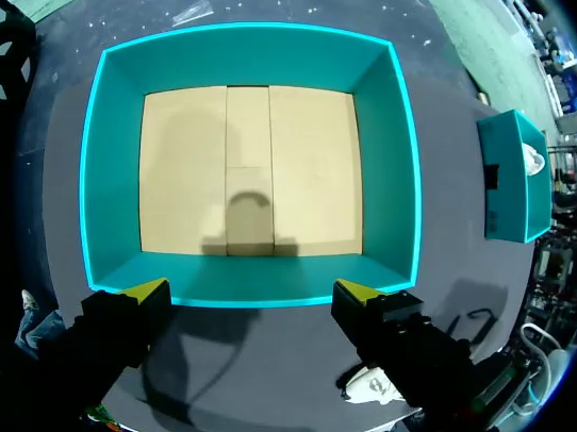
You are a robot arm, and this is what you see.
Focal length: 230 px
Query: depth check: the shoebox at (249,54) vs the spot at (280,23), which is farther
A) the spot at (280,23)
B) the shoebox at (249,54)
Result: B
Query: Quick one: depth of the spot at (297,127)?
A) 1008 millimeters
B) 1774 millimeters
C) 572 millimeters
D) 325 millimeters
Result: D
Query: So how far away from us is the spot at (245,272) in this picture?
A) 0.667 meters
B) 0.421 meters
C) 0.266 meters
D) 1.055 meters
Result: C
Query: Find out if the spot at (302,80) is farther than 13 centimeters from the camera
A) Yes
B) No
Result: A
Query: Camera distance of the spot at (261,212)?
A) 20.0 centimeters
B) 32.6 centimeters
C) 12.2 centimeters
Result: B
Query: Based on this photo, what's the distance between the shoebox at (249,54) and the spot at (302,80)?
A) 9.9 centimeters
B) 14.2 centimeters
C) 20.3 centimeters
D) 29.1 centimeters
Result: A
